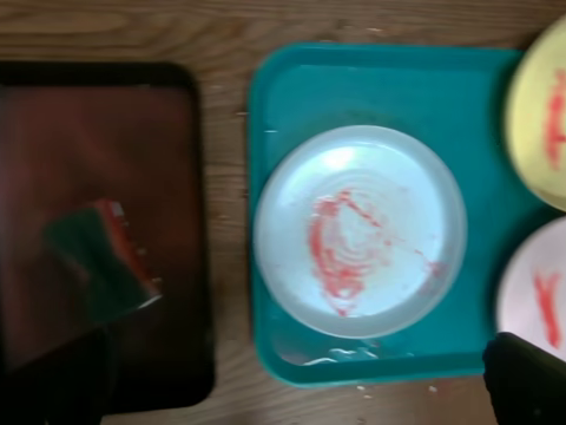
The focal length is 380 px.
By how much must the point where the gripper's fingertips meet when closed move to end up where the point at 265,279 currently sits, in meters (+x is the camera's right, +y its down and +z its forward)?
(-0.018, 0.024, 0.239)

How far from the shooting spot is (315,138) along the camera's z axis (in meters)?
0.322

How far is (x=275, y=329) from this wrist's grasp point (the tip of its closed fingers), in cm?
26.9

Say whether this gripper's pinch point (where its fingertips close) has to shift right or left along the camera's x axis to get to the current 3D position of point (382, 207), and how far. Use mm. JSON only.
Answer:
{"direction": "right", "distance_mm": 88}

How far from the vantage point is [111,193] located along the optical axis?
32.9cm

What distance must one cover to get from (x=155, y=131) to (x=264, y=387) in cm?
25.1

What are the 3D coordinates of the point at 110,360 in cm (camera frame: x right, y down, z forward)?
(-4.3, 3.7, 9.7)

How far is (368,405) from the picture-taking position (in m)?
0.368

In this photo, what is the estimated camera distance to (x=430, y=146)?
1.152 ft

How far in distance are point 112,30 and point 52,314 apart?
24.3 cm

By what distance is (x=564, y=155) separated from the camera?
35.4cm

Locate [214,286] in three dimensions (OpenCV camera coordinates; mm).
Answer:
(-61, 66, 345)

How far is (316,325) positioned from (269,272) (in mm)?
66

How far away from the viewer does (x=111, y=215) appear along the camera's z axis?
320 millimetres

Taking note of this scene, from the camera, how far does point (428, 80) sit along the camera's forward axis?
0.345 m

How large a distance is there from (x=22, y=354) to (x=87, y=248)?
118mm

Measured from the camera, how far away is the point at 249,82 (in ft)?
1.094

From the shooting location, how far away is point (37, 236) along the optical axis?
327mm

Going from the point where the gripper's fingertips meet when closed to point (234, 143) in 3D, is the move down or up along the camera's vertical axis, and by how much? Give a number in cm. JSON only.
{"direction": "up", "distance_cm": 9.4}

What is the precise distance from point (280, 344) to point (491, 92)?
30.8 cm

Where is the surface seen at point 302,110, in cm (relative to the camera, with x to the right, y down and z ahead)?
(1.8, -9.0, 33.7)

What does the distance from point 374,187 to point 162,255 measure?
0.649 feet
